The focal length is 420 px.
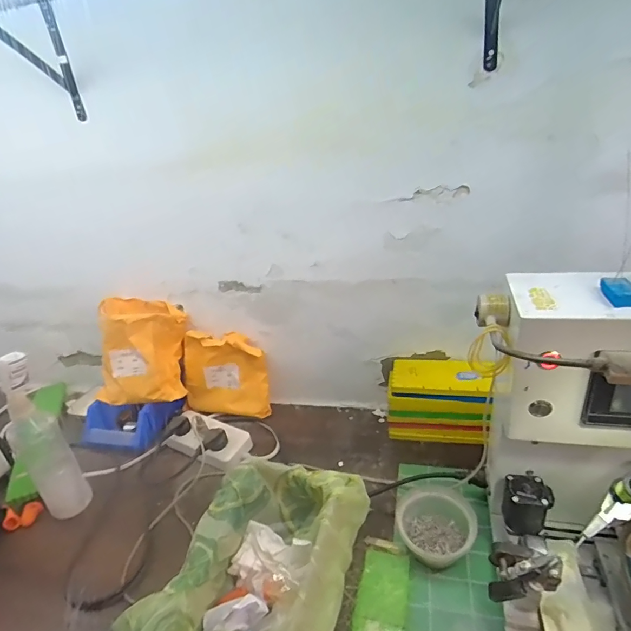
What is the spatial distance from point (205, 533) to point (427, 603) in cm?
27.3

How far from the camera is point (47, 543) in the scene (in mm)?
612

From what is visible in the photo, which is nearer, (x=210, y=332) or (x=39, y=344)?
(x=210, y=332)

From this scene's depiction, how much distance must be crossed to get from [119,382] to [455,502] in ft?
1.931

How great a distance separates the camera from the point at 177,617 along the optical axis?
420 mm

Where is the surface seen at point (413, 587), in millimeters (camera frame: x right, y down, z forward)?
(119, 330, 509)

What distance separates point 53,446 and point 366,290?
53.5 cm

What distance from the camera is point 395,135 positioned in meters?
0.581

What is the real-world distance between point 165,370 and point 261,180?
1.262ft

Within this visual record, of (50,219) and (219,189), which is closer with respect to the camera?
(219,189)

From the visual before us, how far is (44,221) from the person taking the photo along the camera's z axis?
34.29 inches

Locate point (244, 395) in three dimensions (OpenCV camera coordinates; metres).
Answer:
(-0.138, 0.155, 0.814)

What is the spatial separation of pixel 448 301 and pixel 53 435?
0.631 meters

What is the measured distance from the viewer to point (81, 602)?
1.758 feet

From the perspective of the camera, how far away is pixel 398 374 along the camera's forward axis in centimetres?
71.8

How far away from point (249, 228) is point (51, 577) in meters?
0.572

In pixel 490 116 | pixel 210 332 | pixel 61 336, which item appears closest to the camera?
pixel 490 116

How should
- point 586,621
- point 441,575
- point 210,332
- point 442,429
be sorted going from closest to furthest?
point 586,621 → point 441,575 → point 442,429 → point 210,332

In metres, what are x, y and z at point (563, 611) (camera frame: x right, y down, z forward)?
(0.257, 0.307, 0.436)

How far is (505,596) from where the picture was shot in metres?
0.420

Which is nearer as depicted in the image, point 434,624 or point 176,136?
point 434,624

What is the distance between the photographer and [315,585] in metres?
0.444

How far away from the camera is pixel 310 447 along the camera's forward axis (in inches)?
29.15
